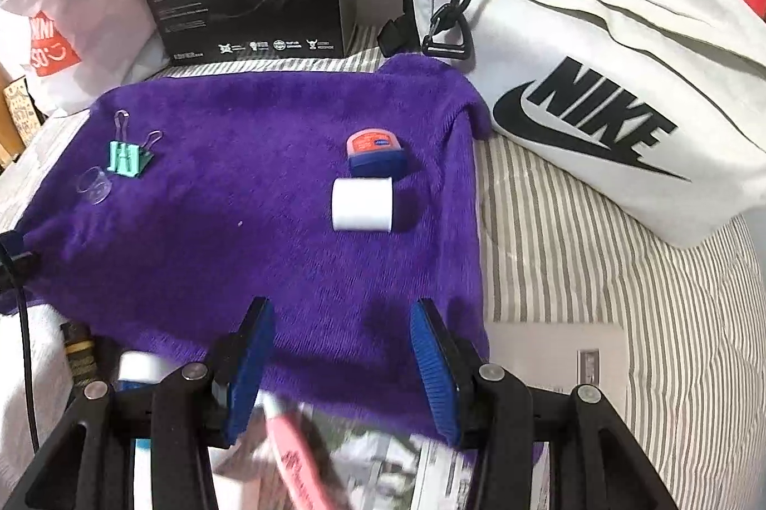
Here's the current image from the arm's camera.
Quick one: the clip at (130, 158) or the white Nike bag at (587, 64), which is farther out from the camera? the clip
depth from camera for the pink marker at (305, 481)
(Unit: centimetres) 11.8 cm
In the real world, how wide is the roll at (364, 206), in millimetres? 32 mm
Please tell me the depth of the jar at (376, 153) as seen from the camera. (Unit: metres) 0.199 m
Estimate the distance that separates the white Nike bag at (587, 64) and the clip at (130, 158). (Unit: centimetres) 32.2 cm
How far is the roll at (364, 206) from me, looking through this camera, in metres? 0.179 m
